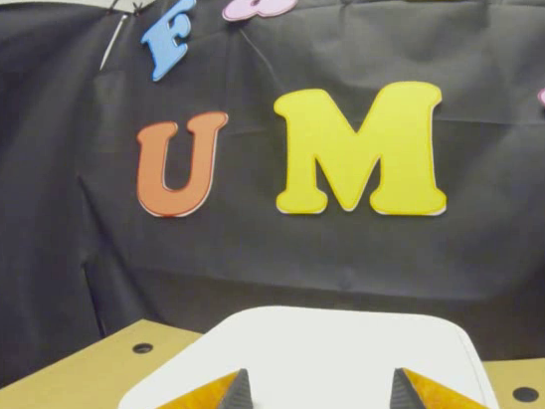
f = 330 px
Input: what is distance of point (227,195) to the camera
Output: 75.5cm
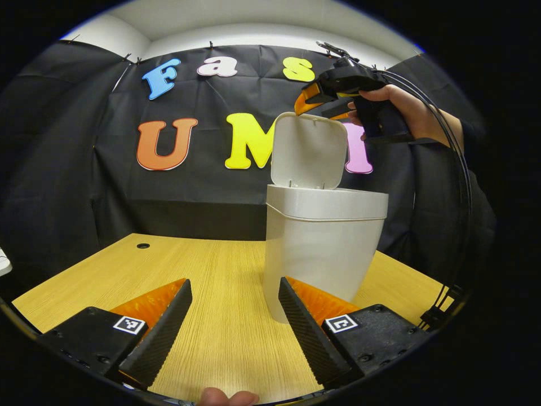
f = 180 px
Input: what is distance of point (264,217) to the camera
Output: 74.5cm
